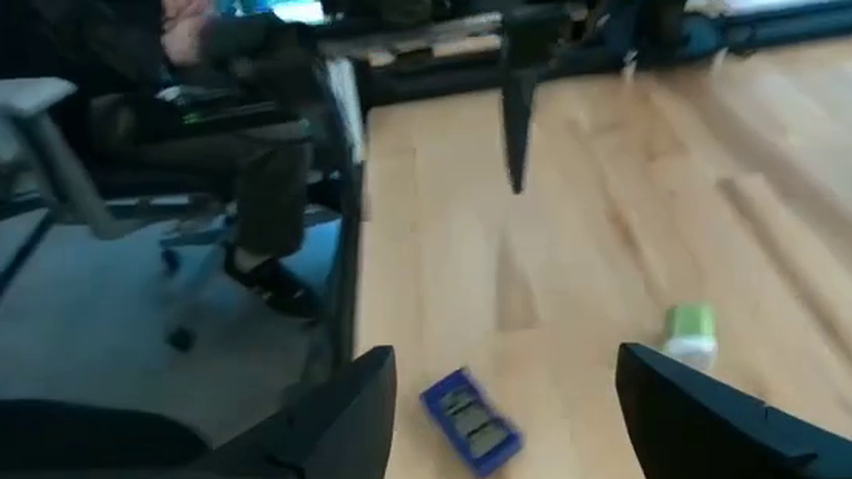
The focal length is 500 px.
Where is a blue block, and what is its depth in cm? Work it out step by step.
Location: (470, 422)
Opposite edges: (440, 380), (504, 463)
Apparent size = √((504 − 440)² + (463 − 380)²) = 105 px
True size ≈ 6.5 cm
Depth = focal length × true size / apparent size = 500 × 6.5 / 105 = 31.0 cm
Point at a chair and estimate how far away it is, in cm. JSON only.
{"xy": [25, 97], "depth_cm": 84.0}
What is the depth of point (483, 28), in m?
0.233
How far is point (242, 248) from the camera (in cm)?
120.2
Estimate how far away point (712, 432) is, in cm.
7.2
